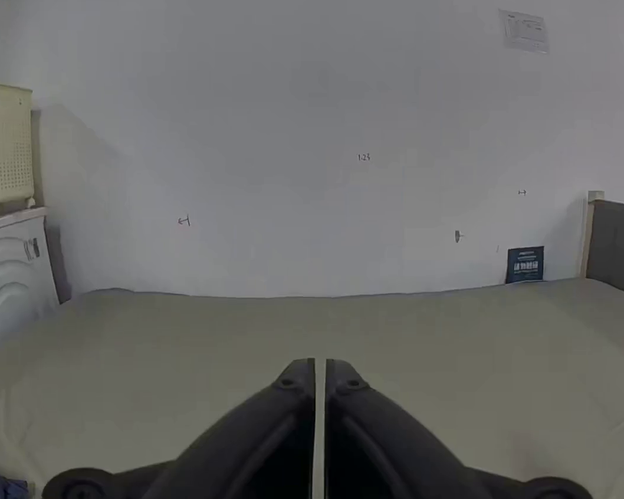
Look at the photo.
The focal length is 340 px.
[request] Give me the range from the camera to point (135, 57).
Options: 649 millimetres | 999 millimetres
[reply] 999 millimetres
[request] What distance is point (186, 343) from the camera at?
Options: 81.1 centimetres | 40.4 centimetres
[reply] 81.1 centimetres
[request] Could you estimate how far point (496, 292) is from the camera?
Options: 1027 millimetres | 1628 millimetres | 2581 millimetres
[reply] 1027 millimetres
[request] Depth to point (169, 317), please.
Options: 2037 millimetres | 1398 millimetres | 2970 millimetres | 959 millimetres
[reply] 959 millimetres
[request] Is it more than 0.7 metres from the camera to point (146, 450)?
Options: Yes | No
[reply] No
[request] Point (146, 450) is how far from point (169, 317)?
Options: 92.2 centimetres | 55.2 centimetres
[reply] 55.2 centimetres
